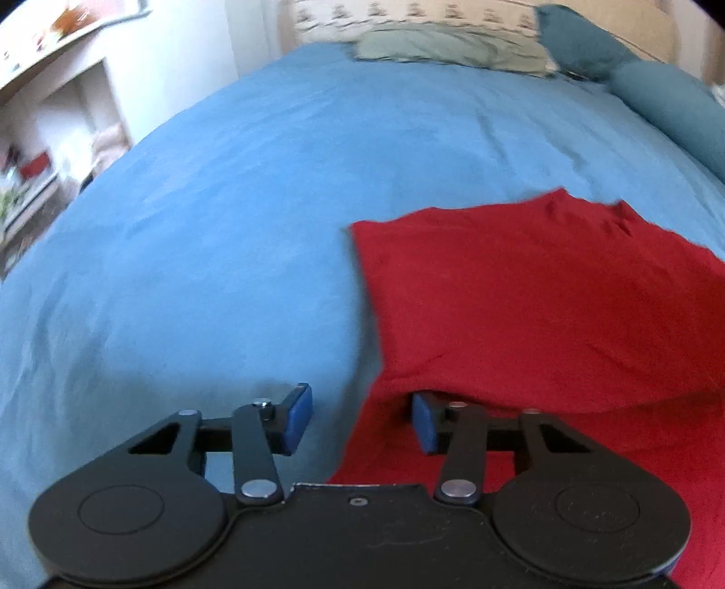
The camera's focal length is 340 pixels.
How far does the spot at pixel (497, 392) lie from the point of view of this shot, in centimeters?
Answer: Approx. 14.7 cm.
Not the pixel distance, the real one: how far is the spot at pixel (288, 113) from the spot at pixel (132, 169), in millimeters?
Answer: Approx. 253 mm.
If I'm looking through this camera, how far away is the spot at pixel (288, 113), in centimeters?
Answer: Approx. 44.4 cm.
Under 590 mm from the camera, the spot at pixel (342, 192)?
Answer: Yep.
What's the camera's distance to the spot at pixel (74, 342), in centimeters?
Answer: Approx. 18.6 cm.
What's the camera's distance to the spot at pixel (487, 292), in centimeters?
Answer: Approx. 19.4 cm.
